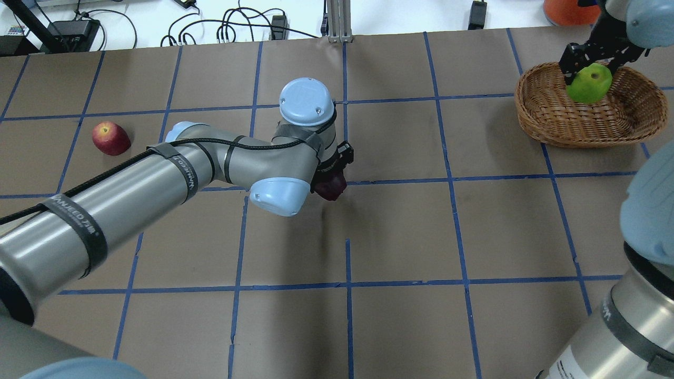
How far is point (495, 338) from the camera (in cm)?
72.8
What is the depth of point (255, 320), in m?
0.767
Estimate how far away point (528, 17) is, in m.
1.171
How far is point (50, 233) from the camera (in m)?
0.317
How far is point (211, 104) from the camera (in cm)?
100.3
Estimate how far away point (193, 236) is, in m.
0.852
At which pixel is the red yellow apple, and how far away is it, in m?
(111, 139), 0.908 m
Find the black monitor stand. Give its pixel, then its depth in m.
(68, 36), 1.227 m
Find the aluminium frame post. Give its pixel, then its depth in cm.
(339, 28), 102.2 cm
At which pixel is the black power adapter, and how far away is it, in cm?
(478, 12), 115.8 cm
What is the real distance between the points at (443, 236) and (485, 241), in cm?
8.9
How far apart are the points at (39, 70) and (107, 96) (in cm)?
26.3
